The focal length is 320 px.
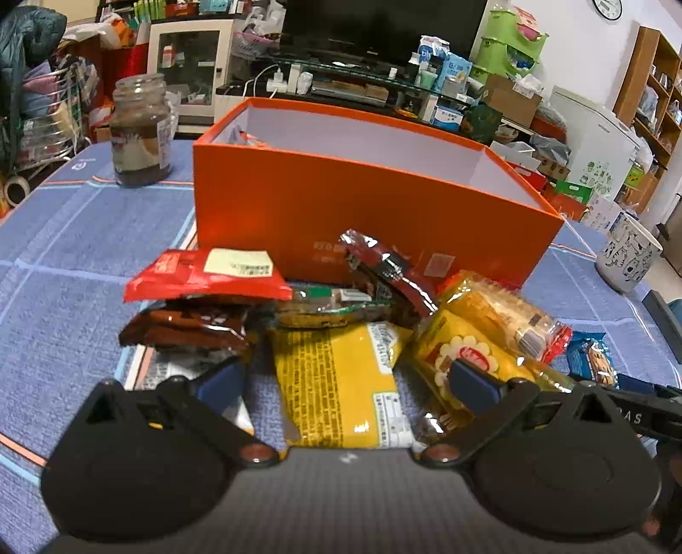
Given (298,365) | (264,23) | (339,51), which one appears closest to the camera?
(298,365)

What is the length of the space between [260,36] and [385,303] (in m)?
1.61

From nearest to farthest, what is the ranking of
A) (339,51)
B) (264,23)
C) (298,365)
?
1. (298,365)
2. (264,23)
3. (339,51)

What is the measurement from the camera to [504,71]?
1383mm

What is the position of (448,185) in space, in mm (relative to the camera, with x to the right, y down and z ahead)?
(63, -64, 195)

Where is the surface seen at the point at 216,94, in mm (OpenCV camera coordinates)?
(-648, -901, 1219)

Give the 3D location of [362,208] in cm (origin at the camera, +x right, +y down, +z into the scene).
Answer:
(0.6, -4.9, 20.4)

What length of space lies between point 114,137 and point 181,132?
1.36m

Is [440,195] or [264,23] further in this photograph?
[264,23]

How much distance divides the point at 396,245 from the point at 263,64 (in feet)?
5.01

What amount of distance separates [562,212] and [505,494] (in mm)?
1878

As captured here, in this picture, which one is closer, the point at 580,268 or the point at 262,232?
the point at 262,232

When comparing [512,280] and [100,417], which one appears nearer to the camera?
[100,417]

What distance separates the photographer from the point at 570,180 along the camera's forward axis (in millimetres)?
1495

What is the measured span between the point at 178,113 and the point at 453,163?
1.45 m

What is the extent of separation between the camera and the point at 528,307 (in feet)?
0.59

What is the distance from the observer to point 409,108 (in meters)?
1.42

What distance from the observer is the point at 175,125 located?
1.22 m

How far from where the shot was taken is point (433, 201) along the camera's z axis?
0.667 ft

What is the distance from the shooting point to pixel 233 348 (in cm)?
13.6

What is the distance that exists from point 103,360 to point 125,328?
0.07 m

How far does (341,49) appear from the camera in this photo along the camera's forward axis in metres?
1.35

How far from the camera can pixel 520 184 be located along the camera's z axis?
28.1cm
